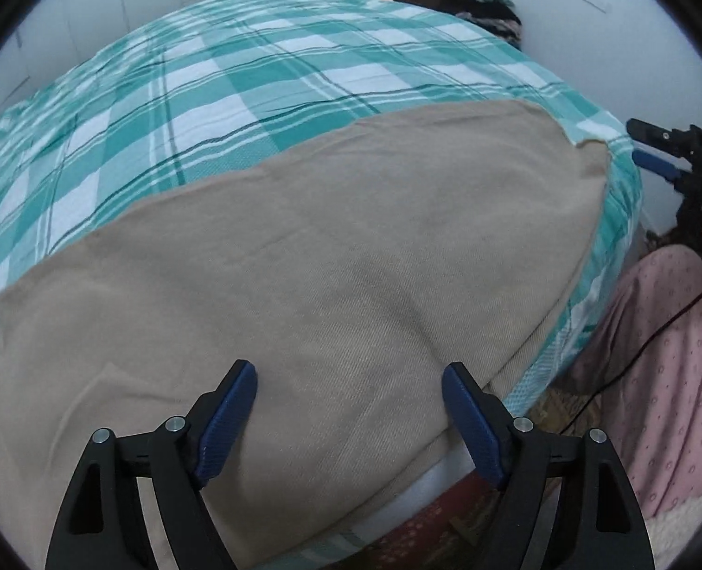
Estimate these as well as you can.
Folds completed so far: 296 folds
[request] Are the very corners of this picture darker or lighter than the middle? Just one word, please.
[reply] Darker
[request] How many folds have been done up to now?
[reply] 296 folds
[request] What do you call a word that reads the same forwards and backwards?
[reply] A palindrome
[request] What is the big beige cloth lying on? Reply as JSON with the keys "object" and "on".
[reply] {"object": "beige cloth", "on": "teal and white plaid fabric"}
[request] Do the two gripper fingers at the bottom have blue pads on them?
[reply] Yes, both of them have blue pads.
[request] Which one's further back, the spot at [382, 62] or the bed at [223, 91]?
[reply] spot at [382, 62]
[request] The spot at [207, 77] is how far from the bed at [223, 91], in centimeters? Digits only.
[reply] 7
